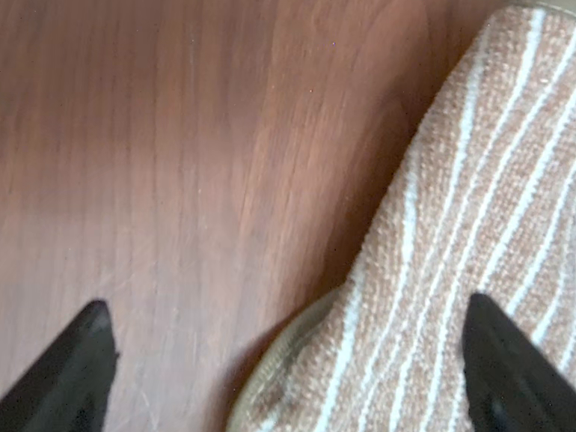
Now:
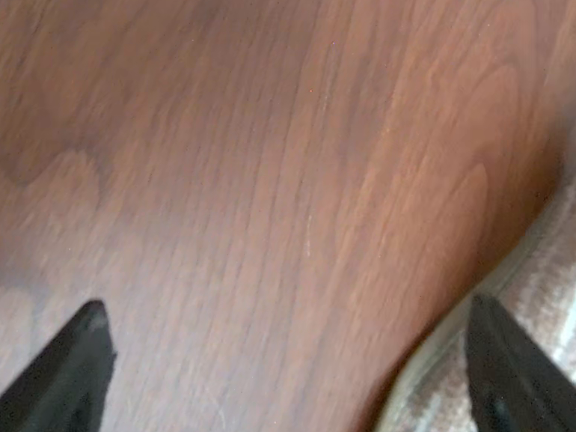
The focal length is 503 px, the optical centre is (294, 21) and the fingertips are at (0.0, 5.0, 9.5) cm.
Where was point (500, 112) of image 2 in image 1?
[408, 41]
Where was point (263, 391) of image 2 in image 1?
[185, 366]
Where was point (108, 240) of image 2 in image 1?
out of view
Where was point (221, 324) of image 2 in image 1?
[122, 310]
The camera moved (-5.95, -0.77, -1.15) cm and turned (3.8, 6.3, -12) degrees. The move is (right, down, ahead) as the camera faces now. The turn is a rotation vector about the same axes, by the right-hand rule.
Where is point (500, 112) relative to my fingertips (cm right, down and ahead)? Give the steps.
Same point in image 1: (408, 41)
Lens distortion: small
With the camera's turn undone = (408, 41) rotated by (-3.8, -6.3, 12) degrees = (342, 91)
Disparity in x = 342 - 500 = -158 px
Pixels from centre = 342 - 294 = 48 px
Depth = (focal length * move right - pixels from centre * move ahead) / disparity = (503 * (-5.95) - 48 * (-1.15)) / (-158) = (-2992.85 - (-55.2)) / (-158) = -2937.65 / (-158) = 18.6 cm
Right of the camera ≈ 7.6 cm
Down from the camera ≈ 3.1 cm
From the fingertips = (right, down, depth) - fingertips = (7.6, 3.1, 18.6) - (0.0, 5.0, 9.5) = (7.6, -1.9, 9.1) cm
Between the fingers? no
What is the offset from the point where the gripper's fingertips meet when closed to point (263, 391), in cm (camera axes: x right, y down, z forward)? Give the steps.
Same point in image 1: (185, 366)
Lens distortion: small
With the camera's turn undone = (185, 366) rotated by (-3.8, -6.3, 12) degrees = (38, 393)
Disparity in x = 38 - 263 = -225 px
Pixels from centre = 38 - 294 = -256 px
Depth = (focal length * move right - pixels from centre * move ahead) / disparity = (503 * (-5.95) - (-256) * (-1.15)) / (-225) = (-2992.85 - 294.4) / (-225) = -3287.25 / (-225) = 14.6 cm
Right of the camera ≈ -0.9 cm
Down from the camera ≈ 10.1 cm
From the fingertips = (right, down, depth) - fingertips = (-0.9, 10.1, 14.6) - (0.0, 5.0, 9.5) = (-0.9, 5.1, 5.1) cm
Between the fingers? no
